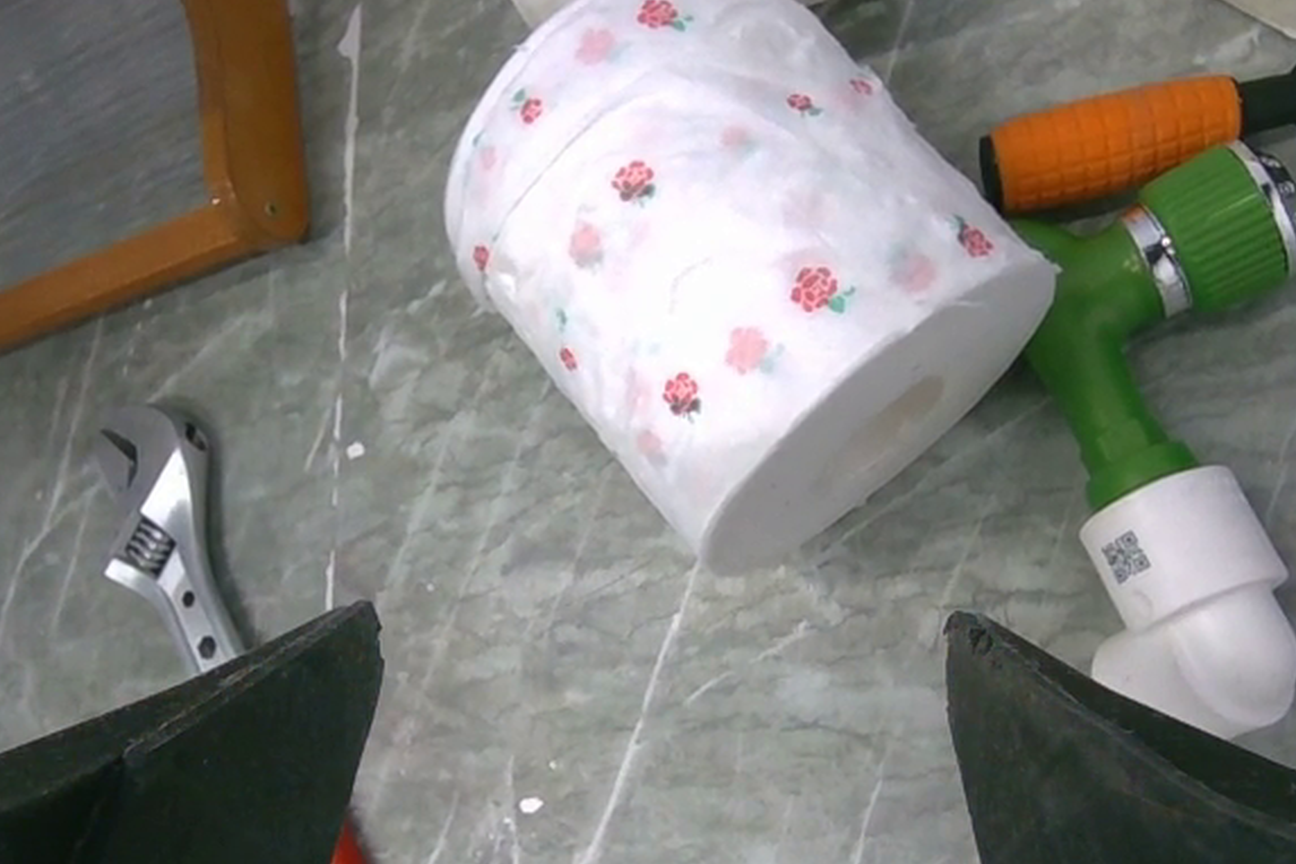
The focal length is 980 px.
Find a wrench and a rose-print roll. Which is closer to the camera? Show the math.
Wrench: pixel (150, 448), depth ≈ 37.4 cm
Rose-print roll: pixel (763, 283), depth ≈ 20.1 cm
Depths: 20.1 < 37.4
Closer: rose-print roll
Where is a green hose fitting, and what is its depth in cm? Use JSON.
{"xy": [1197, 249], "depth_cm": 23.7}
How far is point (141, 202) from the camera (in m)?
0.396
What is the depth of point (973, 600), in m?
0.280
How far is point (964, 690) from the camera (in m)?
0.137
